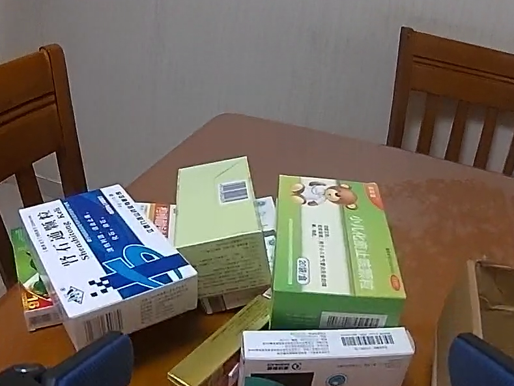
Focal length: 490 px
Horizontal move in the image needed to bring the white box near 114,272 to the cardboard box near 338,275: right.
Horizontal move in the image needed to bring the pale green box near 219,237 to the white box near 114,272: left.
